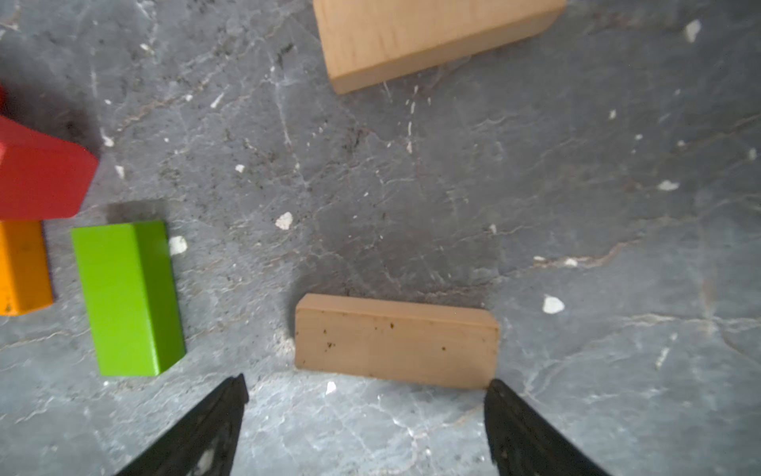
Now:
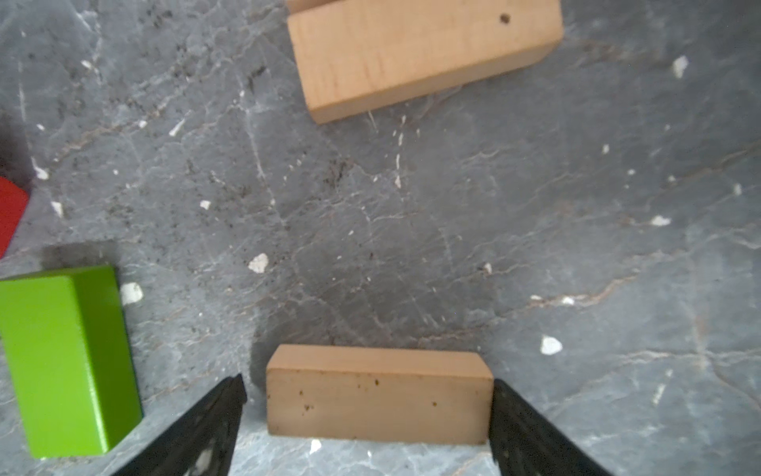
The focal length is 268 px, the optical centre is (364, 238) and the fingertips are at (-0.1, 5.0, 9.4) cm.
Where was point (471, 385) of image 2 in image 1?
[479, 333]
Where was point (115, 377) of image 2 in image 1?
[164, 315]
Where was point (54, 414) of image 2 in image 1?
[117, 342]
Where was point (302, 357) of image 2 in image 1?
[325, 302]
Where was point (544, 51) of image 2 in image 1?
[550, 19]
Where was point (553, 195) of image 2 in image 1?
[558, 160]
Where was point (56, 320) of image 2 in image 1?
[120, 267]
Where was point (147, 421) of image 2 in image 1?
[189, 356]
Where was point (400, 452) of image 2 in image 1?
[408, 398]
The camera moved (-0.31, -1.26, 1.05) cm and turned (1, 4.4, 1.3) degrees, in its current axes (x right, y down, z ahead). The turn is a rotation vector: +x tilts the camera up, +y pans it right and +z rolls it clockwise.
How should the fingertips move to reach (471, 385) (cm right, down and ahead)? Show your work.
Same point in image 1: (479, 333)
Lens distortion: small
Without the rotation = (479, 333) rotated by (-1, -4.4, -1.3) degrees = (458, 333)
Shift in y = 333 − 385 = -52 px
Pixels from centre = 333 − 238 = 95 px
Depth = (focal length × move down − pixels from centre × move ahead) ÷ shift = (268 × (-1.26) − 95 × 1.05) ÷ (-52) = (-337.68 − 99.75) ÷ (-52) = -437.43 ÷ (-52) = 8.4 cm
Right of the camera ≈ 3.4 cm
Down from the camera ≈ 4.4 cm
From the fingertips = (right, down, depth) − fingertips = (3.4, 4.4, 8.4) − (-0.1, 5.0, 9.4) = (3.5, -0.6, -1.0) cm
Between the fingers? maybe
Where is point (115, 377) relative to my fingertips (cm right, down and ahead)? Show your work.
Same point in image 1: (164, 315)
Lens distortion: small
Without the rotation = (164, 315) rotated by (-1, -4.4, -1.3) degrees = (131, 330)
Shift in y = 330 − 377 = -47 px
Pixels from centre = 330 − 238 = 92 px
Depth = (focal length × move down − pixels from centre × move ahead) ÷ shift = (268 × (-1.26) − 92 × 1.05) ÷ (-47) = (-337.68 − 96.6) ÷ (-47) = -434.28 ÷ (-47) = 9.2 cm
Right of the camera ≈ -8.5 cm
Down from the camera ≈ 4.5 cm
From the fingertips = (right, down, depth) − fingertips = (-8.5, 4.5, 9.2) − (-0.1, 5.0, 9.4) = (-8.4, -0.5, -0.2) cm
Between the fingers? no
